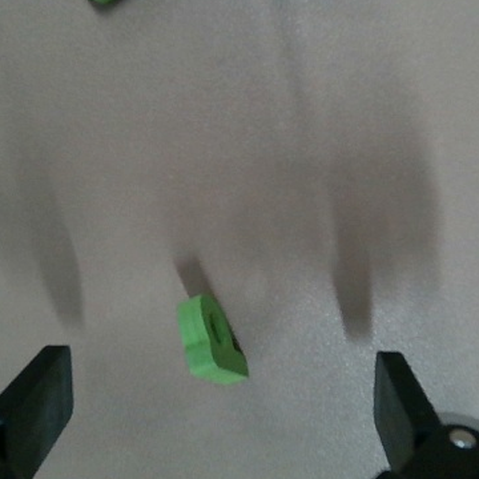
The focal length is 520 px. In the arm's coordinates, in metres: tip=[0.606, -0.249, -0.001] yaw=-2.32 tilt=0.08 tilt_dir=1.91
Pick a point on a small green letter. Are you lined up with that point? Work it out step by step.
Small green letter: at (210, 338)
Going straight down, the gripper lands at: (224, 374)
Error right in the image ≈ -0.001 m
Error up in the image ≈ 0.019 m
Image right, in the arm's axes = (cos(yaw), sin(yaw)) = (cos(-2.32), sin(-2.32)) = (-0.681, -0.732)
Image up, in the arm's axes = (-sin(yaw), cos(yaw)) = (0.732, -0.681)
Move = error right × image right + error up × image up = -0.001 × (-0.681, -0.732) + 0.019 × (0.732, -0.681) = (0.015, -0.012) m
Target = tip + move = (0.606, -0.249) + (0.015, -0.012) = (0.621, -0.261) m
Distance to move = √(0.015² + (-0.012)²) = 0.019 m
Lined up (within 0.02 m)? 0.019 < 0.02, so yes
